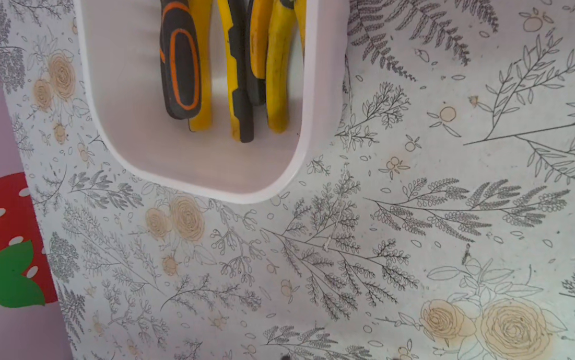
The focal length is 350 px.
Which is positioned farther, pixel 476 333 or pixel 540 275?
pixel 476 333

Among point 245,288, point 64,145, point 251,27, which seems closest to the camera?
point 251,27

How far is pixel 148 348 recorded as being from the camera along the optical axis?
1.308ft

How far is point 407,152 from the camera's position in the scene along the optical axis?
20.7 cm

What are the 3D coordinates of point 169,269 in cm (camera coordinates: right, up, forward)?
(-10.8, -7.9, 35.1)

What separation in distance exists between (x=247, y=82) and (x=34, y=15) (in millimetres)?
258

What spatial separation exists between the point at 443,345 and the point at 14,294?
52.5 cm

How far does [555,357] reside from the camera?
0.600 ft

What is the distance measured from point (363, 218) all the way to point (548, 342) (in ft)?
0.421

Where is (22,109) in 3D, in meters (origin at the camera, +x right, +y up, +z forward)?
(-0.277, 0.069, 0.421)

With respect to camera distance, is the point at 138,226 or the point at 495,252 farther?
the point at 138,226

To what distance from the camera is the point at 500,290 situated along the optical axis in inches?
7.59

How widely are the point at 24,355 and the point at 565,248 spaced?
61.9 cm

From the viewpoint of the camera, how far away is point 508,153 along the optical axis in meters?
0.177

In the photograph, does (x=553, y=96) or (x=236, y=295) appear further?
(x=236, y=295)

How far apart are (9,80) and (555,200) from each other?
0.511 metres

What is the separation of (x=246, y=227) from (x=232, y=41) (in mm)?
130

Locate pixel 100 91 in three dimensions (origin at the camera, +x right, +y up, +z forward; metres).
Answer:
(-0.117, 0.052, 0.246)

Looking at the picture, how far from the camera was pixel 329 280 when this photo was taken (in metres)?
0.257

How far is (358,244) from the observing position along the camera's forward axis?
23.8 cm

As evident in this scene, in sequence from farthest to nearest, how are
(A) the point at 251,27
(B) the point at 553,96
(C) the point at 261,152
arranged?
1. (C) the point at 261,152
2. (A) the point at 251,27
3. (B) the point at 553,96

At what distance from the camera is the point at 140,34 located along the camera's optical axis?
26.5cm

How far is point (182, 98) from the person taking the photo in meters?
0.234
